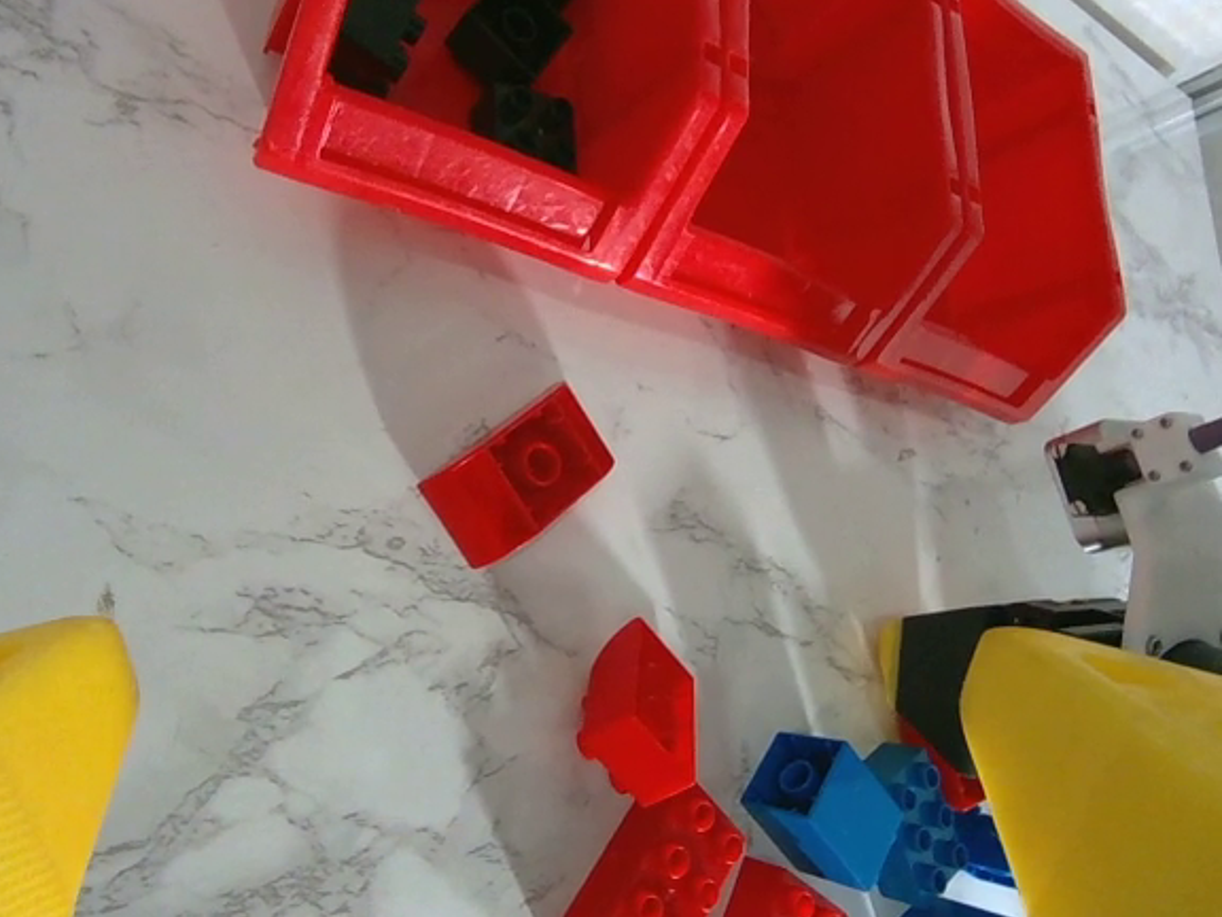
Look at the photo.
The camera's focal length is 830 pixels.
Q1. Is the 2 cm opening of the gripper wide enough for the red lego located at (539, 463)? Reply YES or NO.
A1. NO.

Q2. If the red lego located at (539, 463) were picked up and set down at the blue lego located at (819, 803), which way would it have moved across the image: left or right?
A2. right

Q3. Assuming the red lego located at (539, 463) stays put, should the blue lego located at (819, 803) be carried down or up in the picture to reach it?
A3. up

